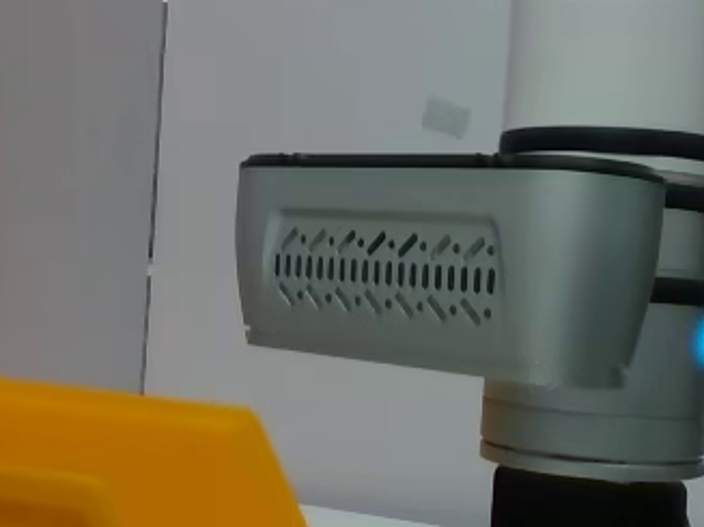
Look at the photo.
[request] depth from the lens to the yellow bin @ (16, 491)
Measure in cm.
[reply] Roughly 42.7cm.
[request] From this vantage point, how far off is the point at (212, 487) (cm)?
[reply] Roughly 54.8cm.
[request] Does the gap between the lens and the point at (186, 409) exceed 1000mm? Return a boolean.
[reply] False
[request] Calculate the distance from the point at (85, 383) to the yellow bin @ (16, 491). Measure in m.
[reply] Roughly 0.419m.
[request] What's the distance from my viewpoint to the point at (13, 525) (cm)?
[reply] Roughly 43.2cm.
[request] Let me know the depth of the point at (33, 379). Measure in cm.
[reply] Roughly 78.1cm.
